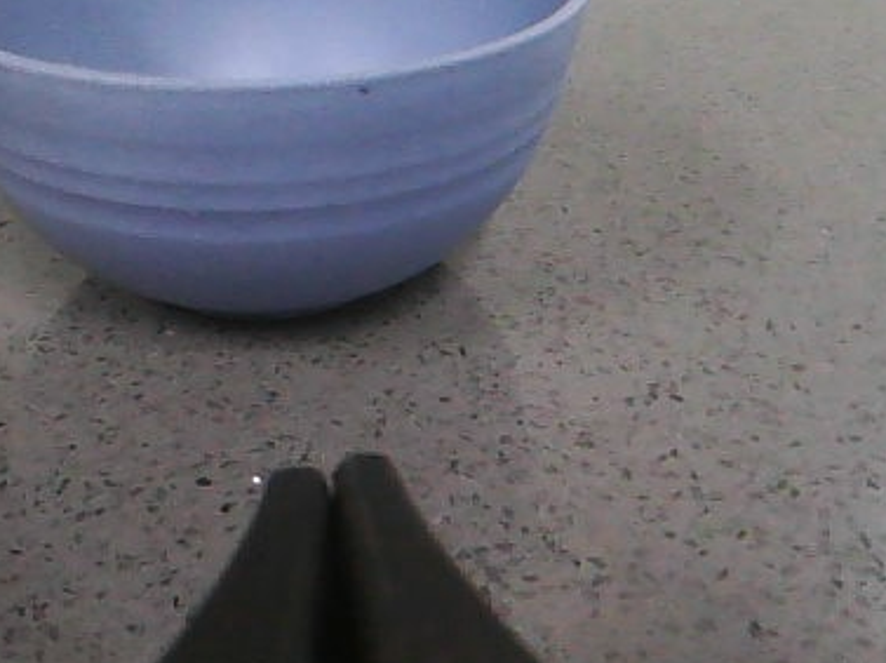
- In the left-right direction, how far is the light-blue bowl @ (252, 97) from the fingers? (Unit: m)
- 0.013m to the left.
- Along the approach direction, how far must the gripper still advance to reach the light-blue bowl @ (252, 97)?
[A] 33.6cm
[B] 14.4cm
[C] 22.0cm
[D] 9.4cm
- D
